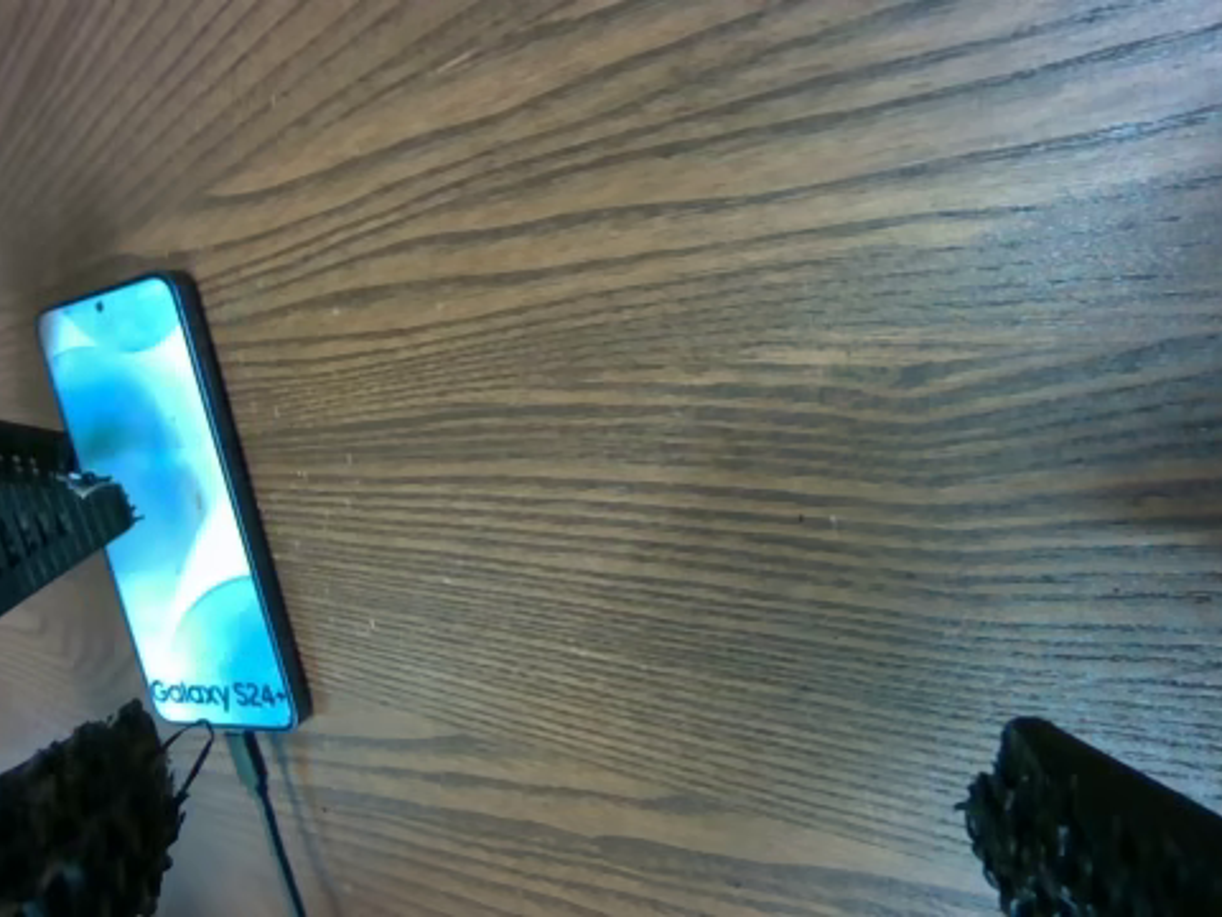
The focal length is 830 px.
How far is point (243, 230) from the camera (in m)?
0.23
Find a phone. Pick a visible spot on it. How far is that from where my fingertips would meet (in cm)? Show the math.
Where the fingertips would meet: pixel (594, 758), depth ≈ 9.5 cm
Phone: pixel (126, 340), depth ≈ 27.0 cm
Ahead = object depth − fingertip depth = 27.0 − 9.5 = 17.5 cm
Right of the fingertips ≈ -15.4 cm
Down from the fingertips ≈ -7.3 cm
Distance = √(ahead² + right² + down²) = √(17.5² + (-15.4)² + (-7.3)²) = 24.4 cm
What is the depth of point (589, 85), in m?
0.15
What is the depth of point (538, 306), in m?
0.17
